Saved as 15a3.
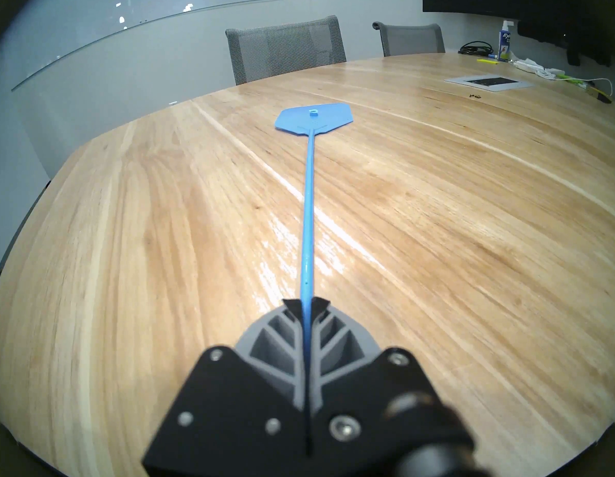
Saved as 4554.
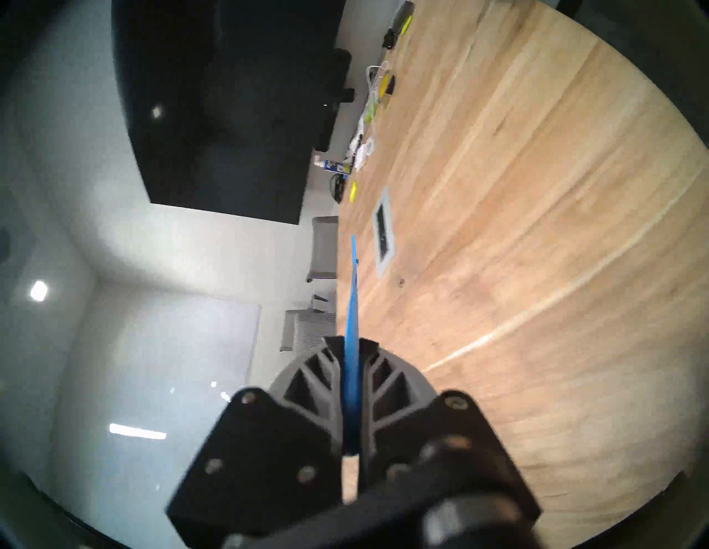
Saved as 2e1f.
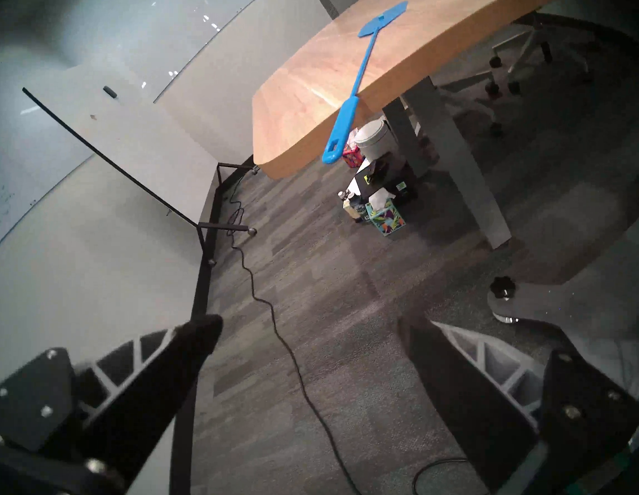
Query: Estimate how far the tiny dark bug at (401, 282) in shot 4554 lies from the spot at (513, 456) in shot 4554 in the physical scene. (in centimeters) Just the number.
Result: 36.8
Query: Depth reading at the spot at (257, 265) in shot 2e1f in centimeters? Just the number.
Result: 176.3
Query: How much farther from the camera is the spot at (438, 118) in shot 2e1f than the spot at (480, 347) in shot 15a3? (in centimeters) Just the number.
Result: 57.1
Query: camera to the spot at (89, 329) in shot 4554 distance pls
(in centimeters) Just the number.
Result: 221.7
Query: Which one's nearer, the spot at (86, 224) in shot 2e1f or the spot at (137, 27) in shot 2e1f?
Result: spot at (86, 224) in shot 2e1f
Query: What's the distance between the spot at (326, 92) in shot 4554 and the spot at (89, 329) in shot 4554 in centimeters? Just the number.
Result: 306.4
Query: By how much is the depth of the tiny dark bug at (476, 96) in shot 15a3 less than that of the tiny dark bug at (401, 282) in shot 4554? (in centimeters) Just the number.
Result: 18.8
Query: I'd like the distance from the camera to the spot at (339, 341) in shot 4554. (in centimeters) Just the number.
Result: 12.4
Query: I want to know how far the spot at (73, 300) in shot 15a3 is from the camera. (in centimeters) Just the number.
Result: 14.3
